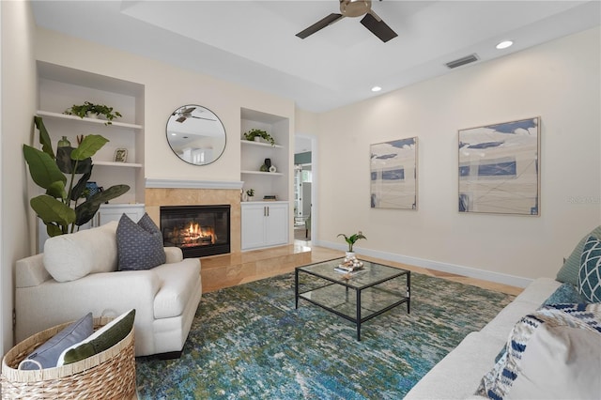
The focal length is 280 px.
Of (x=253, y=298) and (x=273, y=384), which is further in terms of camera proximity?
(x=253, y=298)

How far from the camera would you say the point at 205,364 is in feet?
5.98

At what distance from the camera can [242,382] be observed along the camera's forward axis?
5.44 feet

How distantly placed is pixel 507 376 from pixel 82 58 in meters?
4.23

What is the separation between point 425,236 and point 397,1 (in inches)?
120

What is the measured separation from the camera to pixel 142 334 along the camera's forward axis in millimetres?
1775

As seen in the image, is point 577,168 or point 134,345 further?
point 577,168

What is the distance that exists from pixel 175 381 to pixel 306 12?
3644 mm

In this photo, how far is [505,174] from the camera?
11.4ft

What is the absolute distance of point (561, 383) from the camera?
549 millimetres

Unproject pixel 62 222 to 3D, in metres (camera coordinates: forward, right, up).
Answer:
(2.22, -1.86, -0.17)

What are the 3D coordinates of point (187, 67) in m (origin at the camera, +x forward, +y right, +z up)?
(3.76, -1.50, 1.76)

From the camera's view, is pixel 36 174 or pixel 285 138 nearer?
pixel 36 174

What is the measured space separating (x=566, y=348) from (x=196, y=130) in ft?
13.6

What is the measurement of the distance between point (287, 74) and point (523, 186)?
10.7 ft

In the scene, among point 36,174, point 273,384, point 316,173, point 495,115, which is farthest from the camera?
point 316,173

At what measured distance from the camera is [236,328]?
7.58 feet

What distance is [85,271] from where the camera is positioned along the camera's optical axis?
176 cm

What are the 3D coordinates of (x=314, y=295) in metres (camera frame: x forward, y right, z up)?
(2.68, 0.13, -0.90)

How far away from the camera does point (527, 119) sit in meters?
3.32

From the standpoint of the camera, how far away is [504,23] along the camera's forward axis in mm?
2896

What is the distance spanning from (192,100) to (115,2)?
1437mm

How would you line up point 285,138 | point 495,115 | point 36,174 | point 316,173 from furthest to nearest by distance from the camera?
point 316,173 → point 285,138 → point 495,115 → point 36,174
